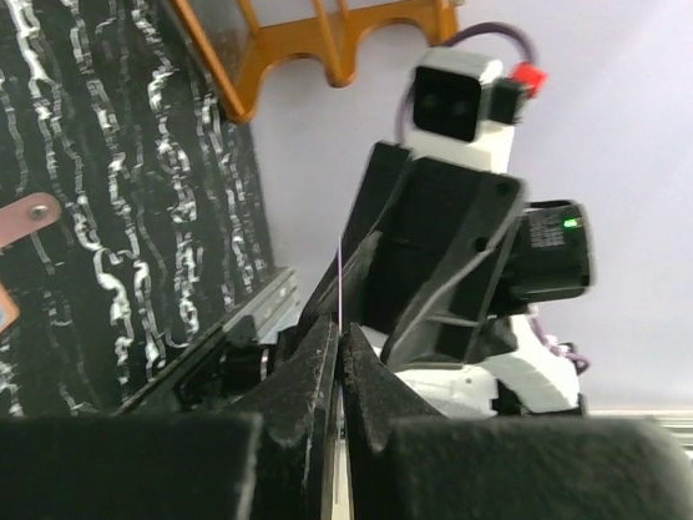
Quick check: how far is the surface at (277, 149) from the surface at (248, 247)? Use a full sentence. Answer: The estimated distance from the surface at (248, 247) to the surface at (277, 149) is 18.7 cm.
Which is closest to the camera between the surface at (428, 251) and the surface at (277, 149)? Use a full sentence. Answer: For the surface at (428, 251) versus the surface at (277, 149), closer to the camera is the surface at (428, 251).
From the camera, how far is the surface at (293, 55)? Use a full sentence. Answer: Measured from the camera, the surface at (293, 55) is 67.7 cm away.
